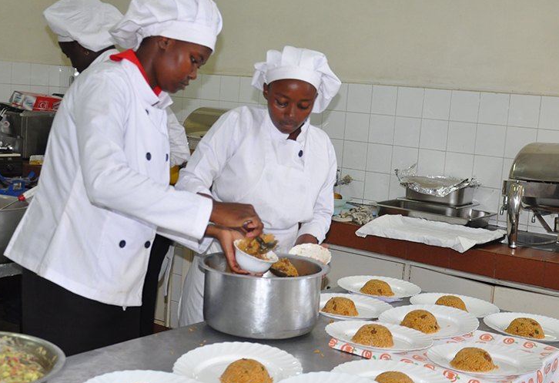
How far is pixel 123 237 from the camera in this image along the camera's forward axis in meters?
2.08

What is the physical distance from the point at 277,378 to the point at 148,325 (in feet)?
4.97

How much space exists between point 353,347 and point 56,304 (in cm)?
90

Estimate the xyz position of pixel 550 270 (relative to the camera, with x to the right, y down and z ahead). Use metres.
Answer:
(1.27, 0.37, 3.17)

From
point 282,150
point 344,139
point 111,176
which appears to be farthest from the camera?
point 344,139

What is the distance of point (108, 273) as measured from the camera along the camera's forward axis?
2.08 metres

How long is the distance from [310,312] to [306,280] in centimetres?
12

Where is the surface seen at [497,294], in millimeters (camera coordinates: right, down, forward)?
(1073, 507, 3338)

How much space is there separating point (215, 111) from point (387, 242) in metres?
1.84

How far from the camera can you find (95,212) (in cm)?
203

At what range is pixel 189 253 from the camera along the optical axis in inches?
175

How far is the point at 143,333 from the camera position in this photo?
3.03m

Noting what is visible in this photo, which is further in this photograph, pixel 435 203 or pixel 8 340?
pixel 435 203

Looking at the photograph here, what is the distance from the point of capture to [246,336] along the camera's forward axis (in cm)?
187

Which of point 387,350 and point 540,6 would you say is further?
point 540,6

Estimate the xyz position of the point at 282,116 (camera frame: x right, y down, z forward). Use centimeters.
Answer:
(1, -29, 270)

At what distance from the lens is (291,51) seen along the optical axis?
266 cm

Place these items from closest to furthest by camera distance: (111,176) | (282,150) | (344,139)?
1. (111,176)
2. (282,150)
3. (344,139)

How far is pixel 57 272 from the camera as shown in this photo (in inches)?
79.9

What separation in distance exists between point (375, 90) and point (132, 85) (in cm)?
266

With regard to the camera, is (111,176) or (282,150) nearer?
(111,176)

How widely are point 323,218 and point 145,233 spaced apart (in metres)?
0.99

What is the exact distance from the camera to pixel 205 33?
6.73 ft
